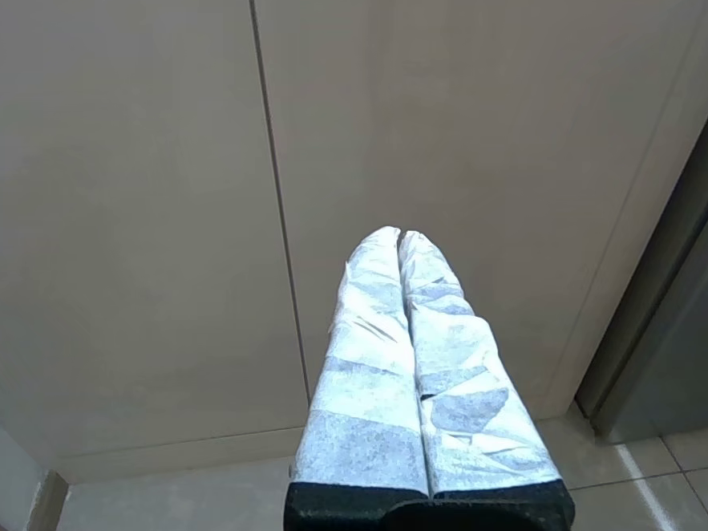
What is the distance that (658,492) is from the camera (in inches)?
43.11

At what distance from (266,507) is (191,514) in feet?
0.557

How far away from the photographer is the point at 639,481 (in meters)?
1.118

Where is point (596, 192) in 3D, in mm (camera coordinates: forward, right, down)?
(774, 361, -108)

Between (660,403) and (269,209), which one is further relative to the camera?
(660,403)

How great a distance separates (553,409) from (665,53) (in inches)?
33.39

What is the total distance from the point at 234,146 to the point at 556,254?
1.749 ft

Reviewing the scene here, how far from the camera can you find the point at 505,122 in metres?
0.666

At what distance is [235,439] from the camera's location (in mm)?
1150

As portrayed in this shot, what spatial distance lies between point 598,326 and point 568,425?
333mm

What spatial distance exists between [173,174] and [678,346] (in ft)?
2.899

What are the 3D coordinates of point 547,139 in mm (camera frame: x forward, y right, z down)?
(693, 257, -167)

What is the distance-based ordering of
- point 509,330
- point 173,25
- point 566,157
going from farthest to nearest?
point 509,330 > point 566,157 > point 173,25

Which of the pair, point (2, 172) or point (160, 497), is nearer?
point (2, 172)

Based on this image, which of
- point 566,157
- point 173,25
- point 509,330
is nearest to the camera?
point 173,25

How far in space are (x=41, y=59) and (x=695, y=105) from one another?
0.801m

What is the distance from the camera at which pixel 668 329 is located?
883mm

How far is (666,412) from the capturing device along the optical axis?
3.588 feet

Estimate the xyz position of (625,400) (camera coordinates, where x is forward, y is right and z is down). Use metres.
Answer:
(1.042, 0.549, 0.273)

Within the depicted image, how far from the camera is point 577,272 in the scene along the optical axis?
890 mm

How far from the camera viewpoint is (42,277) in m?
0.768

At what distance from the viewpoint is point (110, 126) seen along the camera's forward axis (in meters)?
0.620

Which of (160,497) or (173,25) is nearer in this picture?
(173,25)
